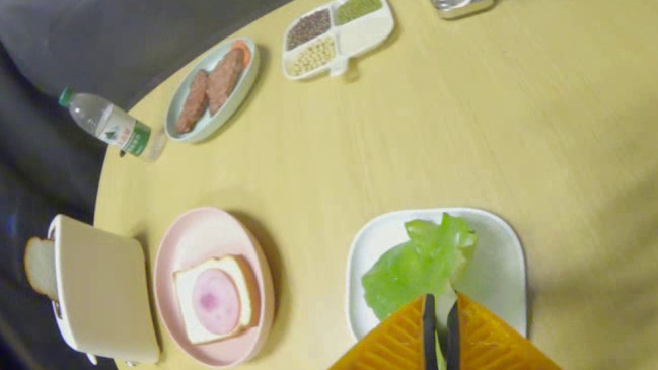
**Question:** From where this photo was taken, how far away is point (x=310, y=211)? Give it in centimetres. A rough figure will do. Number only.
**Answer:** 33

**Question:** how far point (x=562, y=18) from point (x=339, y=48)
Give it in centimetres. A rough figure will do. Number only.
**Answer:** 28

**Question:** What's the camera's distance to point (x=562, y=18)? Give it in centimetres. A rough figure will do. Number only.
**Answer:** 27

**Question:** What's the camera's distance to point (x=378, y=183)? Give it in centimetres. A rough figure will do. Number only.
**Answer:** 30

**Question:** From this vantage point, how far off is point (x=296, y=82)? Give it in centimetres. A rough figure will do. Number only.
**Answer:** 44

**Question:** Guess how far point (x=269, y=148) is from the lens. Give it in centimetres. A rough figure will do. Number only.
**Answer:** 41

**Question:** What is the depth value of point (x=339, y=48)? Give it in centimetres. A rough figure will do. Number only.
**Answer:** 40

